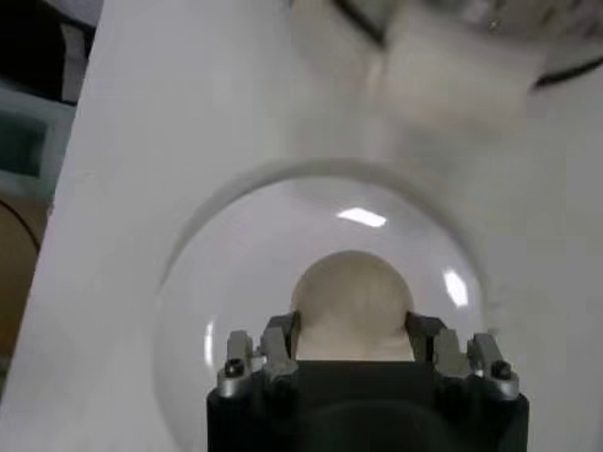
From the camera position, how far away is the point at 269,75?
41.6 cm

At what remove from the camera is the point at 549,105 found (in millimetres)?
436

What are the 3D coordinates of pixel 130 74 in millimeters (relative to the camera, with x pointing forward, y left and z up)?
(408, 166, 149)

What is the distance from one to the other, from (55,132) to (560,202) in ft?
3.10

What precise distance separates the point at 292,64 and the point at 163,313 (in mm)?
281

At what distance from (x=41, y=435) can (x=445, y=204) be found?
46.5cm

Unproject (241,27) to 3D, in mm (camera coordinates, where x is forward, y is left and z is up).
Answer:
(414, 60, 201)

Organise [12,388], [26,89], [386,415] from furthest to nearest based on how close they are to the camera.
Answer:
[26,89], [12,388], [386,415]

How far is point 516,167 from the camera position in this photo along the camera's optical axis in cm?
43.4

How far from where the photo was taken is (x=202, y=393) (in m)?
0.41

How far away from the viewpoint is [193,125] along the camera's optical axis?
0.41 metres

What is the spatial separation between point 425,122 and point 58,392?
460 mm

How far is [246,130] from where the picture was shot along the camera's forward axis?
0.41 m

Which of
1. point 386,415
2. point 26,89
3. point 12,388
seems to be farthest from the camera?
point 26,89

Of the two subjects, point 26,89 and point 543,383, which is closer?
point 543,383

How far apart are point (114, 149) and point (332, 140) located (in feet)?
0.70

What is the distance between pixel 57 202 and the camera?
406 millimetres

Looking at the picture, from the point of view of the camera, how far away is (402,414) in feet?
0.42

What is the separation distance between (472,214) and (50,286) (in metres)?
0.44

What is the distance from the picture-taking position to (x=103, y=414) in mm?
408

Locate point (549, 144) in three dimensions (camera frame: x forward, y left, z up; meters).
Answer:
(0.437, -0.284, 0.094)

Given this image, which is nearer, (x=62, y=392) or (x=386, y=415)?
(x=386, y=415)

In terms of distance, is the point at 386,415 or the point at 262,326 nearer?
the point at 386,415
